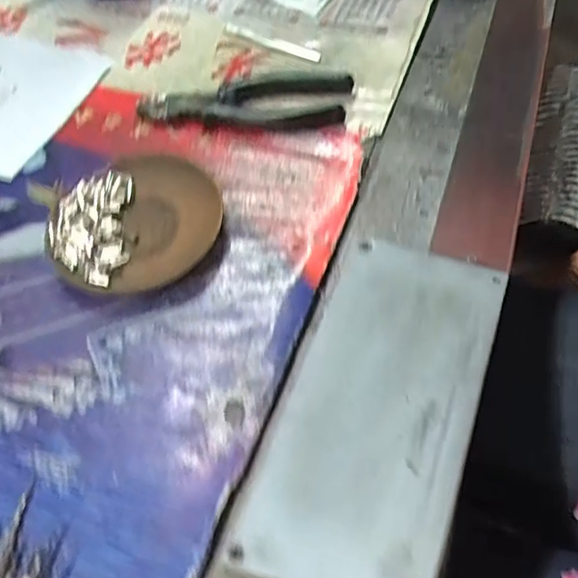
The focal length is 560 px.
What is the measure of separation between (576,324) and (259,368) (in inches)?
10.41

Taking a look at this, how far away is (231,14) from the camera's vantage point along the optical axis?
523mm

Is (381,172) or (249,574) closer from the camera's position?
(249,574)

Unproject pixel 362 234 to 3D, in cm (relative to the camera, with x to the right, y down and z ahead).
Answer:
(4.8, -3.6, 36.7)

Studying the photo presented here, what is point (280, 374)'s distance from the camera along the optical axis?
0.314 metres

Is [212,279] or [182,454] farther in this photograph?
[212,279]

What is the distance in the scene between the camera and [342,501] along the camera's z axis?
27.1 centimetres

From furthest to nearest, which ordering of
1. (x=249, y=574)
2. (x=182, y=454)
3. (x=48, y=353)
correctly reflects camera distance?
1. (x=48, y=353)
2. (x=182, y=454)
3. (x=249, y=574)

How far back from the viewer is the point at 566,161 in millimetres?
1090

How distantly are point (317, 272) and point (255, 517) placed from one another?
0.484ft

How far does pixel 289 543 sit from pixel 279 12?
0.438 m

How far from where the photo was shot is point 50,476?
0.971ft

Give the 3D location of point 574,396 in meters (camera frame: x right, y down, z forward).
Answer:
(0.208, 0.078, 0.409)

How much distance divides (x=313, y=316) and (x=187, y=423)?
95 millimetres

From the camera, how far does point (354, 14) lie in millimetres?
496

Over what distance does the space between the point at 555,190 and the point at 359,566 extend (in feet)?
3.104

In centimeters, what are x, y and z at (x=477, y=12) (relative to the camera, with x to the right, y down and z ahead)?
(16.8, -24.5, 49.8)

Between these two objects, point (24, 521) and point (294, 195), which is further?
point (294, 195)

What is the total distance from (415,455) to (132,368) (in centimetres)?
16.5

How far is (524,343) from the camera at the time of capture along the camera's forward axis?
429 millimetres

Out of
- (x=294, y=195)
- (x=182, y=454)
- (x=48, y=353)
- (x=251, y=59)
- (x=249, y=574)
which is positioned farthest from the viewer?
(x=251, y=59)

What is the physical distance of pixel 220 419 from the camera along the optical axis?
0.303 meters

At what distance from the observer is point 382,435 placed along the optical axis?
0.939 ft
